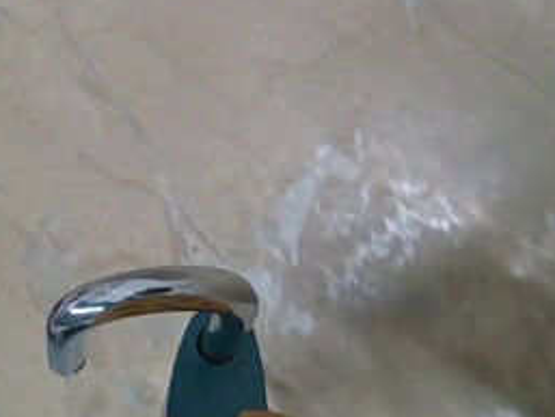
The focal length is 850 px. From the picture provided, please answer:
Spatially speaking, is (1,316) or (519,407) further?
(1,316)

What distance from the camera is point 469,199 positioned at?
0.110 meters

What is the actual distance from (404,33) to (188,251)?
0.191 feet

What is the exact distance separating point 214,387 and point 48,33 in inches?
3.87

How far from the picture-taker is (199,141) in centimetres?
14.4

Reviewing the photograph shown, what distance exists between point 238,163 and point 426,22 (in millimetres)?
41

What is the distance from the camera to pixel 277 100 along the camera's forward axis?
0.130m

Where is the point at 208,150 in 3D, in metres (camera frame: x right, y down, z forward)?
(-0.012, -0.010, 0.143)

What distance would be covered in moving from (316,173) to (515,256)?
33 mm

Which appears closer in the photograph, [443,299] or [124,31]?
[443,299]

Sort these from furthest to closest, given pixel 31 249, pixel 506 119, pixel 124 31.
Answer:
1. pixel 31 249
2. pixel 124 31
3. pixel 506 119

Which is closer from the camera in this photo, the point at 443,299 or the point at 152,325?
the point at 443,299

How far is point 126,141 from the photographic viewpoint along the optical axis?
158 millimetres

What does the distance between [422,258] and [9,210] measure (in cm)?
11.1

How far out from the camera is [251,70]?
0.133 m

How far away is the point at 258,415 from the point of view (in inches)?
3.71

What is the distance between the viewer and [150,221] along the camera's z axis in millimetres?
157

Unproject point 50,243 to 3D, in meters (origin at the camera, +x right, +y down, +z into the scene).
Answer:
(-0.049, 0.007, 0.181)

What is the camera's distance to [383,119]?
11.8 cm

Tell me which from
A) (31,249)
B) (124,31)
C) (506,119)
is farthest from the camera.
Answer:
(31,249)

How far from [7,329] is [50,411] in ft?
0.076

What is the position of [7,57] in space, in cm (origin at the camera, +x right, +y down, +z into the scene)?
(-6.0, -3.4, 18.3)

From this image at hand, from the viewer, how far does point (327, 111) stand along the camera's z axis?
124mm
